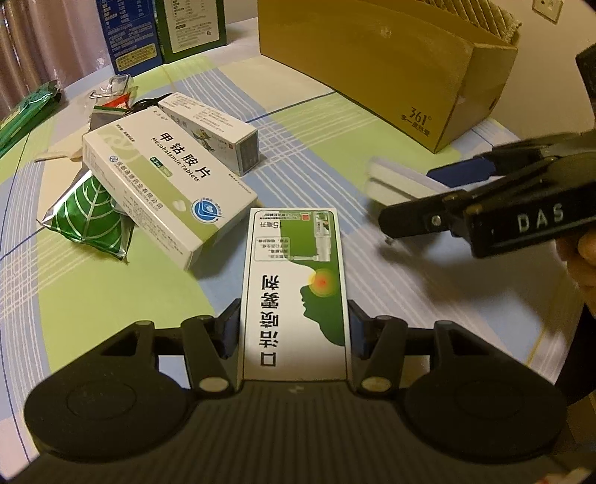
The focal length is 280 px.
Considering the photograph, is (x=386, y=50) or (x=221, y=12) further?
(x=221, y=12)

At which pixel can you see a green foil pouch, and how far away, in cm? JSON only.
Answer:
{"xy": [89, 220], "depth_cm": 17.3}

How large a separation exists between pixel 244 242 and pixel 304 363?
104 mm

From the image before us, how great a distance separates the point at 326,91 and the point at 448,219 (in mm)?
273

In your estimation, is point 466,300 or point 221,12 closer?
point 466,300

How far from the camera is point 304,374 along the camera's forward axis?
11.6 centimetres

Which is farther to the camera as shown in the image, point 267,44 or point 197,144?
point 267,44

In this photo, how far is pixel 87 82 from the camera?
388 mm

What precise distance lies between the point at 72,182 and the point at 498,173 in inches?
12.98

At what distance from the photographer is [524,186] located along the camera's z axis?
8.4cm

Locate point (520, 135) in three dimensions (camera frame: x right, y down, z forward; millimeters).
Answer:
(719, -328, 626)

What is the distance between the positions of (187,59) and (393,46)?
36.8cm

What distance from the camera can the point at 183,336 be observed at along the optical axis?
86 millimetres

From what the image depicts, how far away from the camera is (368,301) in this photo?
0.174 m

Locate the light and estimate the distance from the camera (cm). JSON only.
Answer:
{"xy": [395, 179], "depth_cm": 15.7}

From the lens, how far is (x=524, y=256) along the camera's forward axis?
194 mm

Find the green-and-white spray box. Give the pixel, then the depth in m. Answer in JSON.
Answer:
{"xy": [296, 287], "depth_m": 0.143}

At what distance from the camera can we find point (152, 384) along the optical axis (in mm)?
55

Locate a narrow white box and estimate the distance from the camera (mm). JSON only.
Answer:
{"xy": [212, 130], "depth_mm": 213}

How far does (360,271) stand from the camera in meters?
0.187

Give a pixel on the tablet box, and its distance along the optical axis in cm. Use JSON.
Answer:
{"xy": [168, 179], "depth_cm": 16.2}

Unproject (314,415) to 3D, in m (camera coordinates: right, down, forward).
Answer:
(0.004, 0.038, 0.051)
